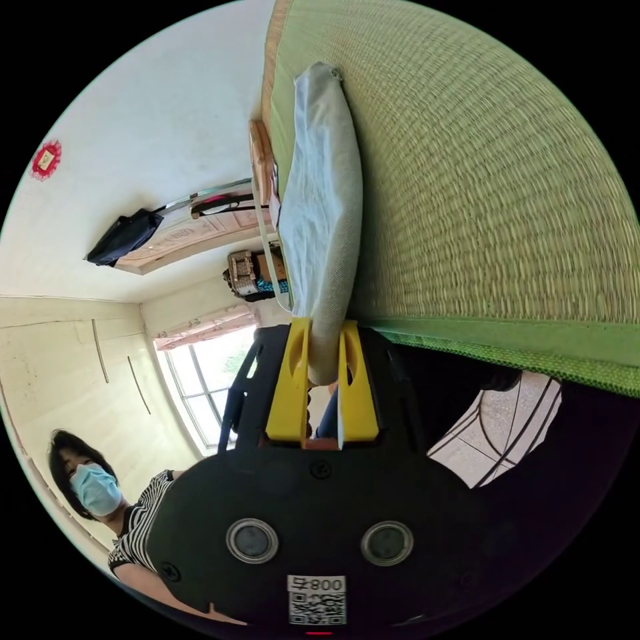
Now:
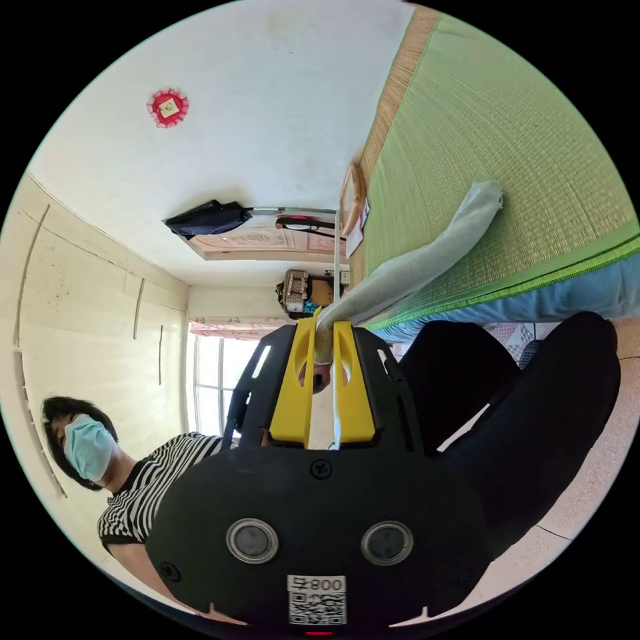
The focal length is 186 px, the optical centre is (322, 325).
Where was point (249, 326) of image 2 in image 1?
[211, 323]
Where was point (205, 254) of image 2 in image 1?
[140, 269]
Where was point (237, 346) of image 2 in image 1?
[206, 347]
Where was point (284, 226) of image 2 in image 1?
[201, 214]
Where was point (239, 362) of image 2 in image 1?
[214, 362]
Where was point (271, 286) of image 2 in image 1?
[217, 275]
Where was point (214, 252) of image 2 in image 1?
[148, 263]
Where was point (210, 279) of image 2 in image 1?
[156, 290]
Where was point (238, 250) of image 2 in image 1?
[170, 252]
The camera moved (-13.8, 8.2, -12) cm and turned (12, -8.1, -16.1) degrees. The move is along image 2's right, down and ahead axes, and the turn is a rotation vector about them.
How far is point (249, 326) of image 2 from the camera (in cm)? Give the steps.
Same point in image 1: (211, 323)
Lens distortion: too large to triangulate
Estimated depth ~ 267.0 cm
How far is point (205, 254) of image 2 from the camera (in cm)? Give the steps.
Same point in image 1: (140, 269)
Lens distortion: too large to triangulate
Estimated depth ~ 187.5 cm
